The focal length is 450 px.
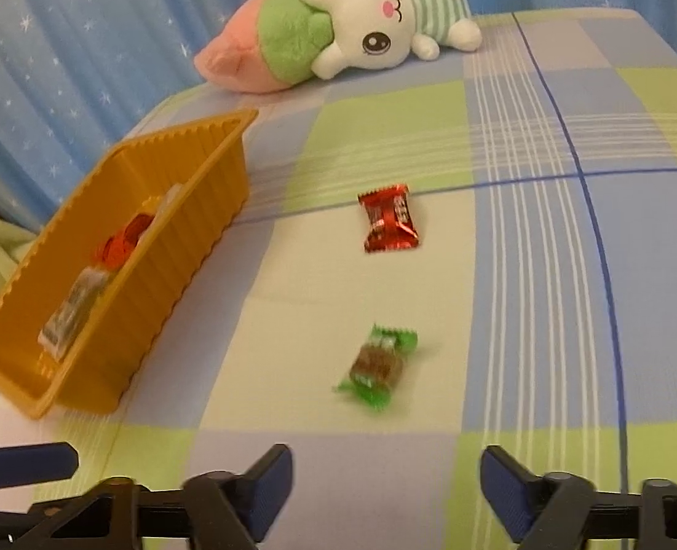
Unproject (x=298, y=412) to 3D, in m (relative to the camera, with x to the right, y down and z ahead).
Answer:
(-0.021, 0.069, 0.227)

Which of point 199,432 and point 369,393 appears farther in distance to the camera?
point 199,432

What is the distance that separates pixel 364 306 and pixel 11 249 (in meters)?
1.36

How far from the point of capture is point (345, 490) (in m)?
0.19

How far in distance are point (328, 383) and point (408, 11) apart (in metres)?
0.41

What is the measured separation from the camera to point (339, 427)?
21.2 cm

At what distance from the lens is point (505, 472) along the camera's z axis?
10.1 cm

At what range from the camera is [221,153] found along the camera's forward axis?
0.32m

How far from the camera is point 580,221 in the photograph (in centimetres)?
24.3

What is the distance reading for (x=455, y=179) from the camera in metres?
0.31

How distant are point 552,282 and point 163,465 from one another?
0.24 meters

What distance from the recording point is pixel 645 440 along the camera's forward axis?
0.494ft

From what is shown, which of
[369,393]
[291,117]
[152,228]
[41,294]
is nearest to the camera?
[369,393]

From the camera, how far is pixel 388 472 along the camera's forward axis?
0.19 metres

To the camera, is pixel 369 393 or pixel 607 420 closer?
pixel 607 420

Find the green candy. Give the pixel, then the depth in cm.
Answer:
(378, 367), 21.1 cm

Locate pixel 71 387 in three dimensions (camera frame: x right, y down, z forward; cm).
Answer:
(-16.1, 6.0, 23.5)

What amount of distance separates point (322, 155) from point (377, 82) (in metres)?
0.14
